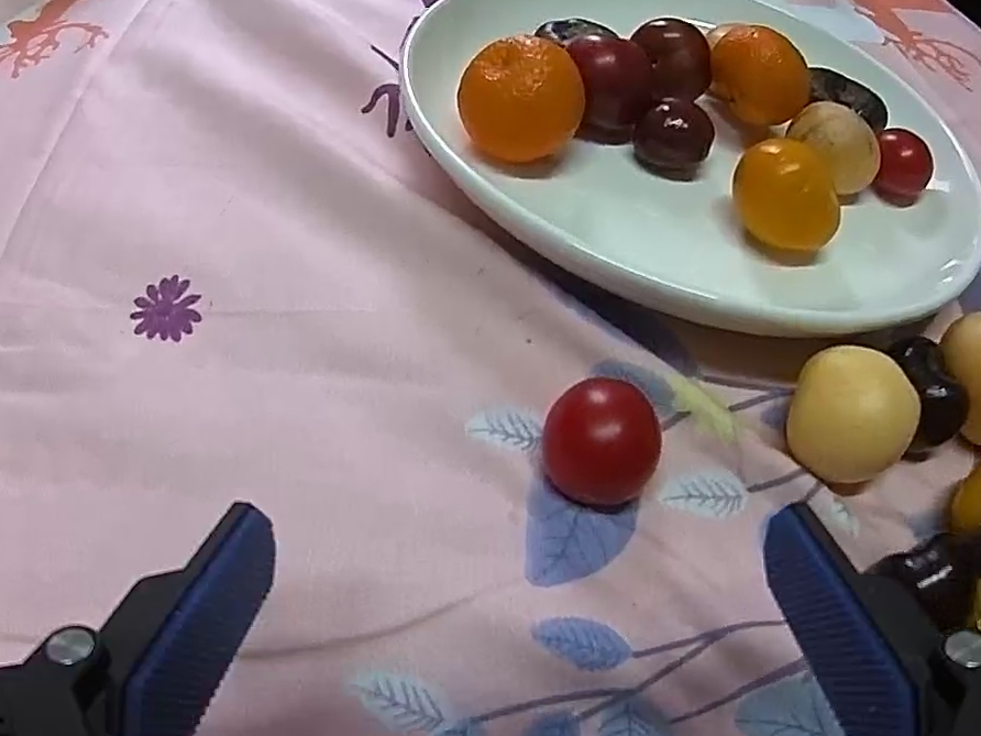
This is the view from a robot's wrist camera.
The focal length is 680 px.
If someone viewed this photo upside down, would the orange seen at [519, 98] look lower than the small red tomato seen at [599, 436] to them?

yes

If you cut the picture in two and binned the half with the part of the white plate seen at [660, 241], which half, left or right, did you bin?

right

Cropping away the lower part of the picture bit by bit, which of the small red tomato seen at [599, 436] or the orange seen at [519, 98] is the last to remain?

the orange

